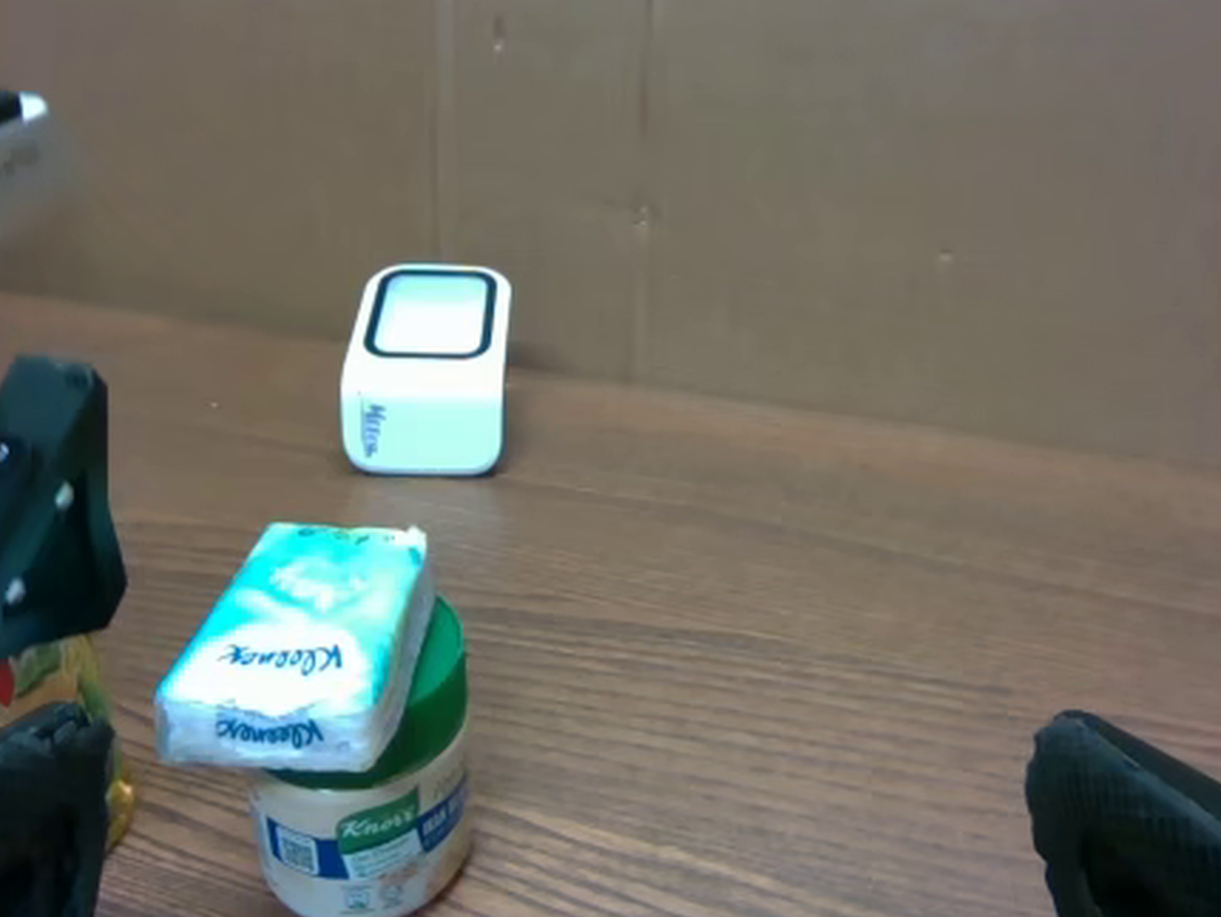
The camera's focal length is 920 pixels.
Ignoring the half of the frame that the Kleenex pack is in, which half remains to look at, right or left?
Right

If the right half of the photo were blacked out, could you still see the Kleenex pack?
Yes

